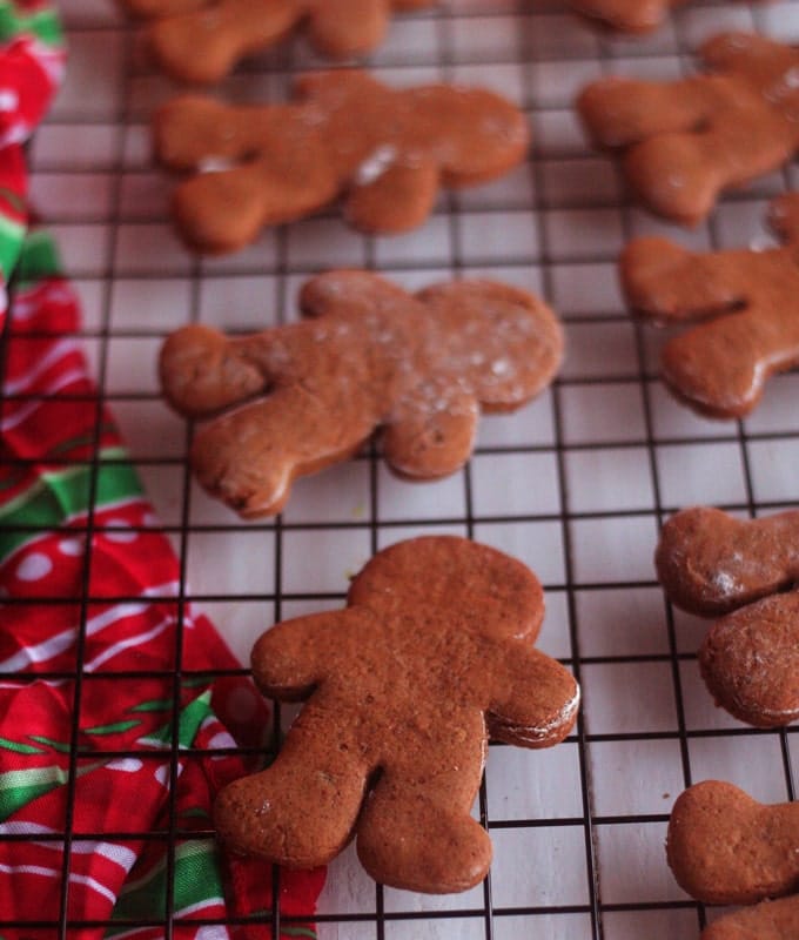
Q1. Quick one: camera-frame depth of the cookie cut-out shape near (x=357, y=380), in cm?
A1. About 40.2cm

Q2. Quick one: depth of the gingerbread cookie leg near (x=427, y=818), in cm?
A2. About 34.7cm

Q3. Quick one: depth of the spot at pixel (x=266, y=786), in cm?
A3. About 35.3cm

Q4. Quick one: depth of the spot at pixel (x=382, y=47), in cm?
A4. About 48.5cm

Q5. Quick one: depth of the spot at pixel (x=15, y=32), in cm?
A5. About 45.7cm

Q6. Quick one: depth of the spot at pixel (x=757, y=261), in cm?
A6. About 42.1cm

